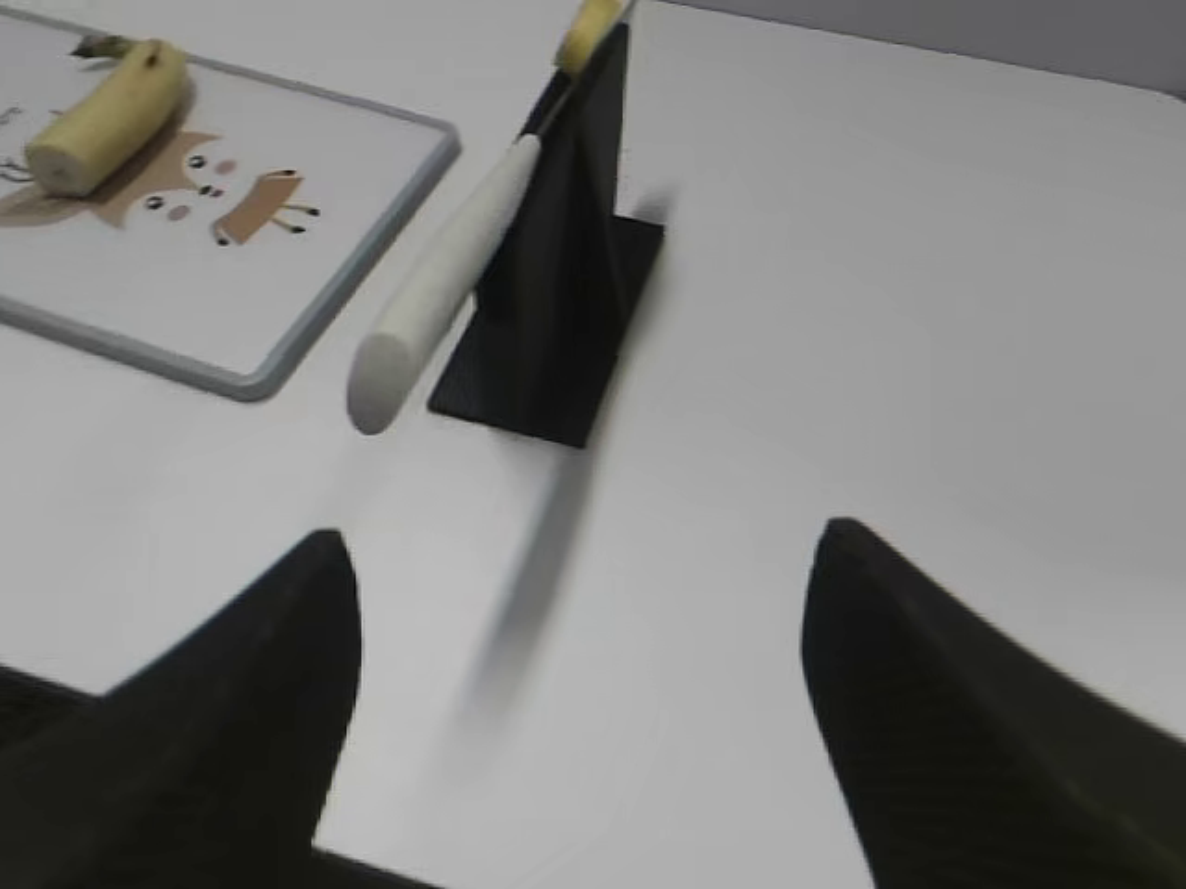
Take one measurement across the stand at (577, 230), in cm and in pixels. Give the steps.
Actual size ≈ 17.9 cm
Endpoints: (506, 430), (624, 101)
Size in pixels = √((624 - 506)² + (430 - 101)²) = 350 px
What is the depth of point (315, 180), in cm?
52.3
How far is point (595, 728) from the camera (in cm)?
35.1
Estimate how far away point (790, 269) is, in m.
0.503
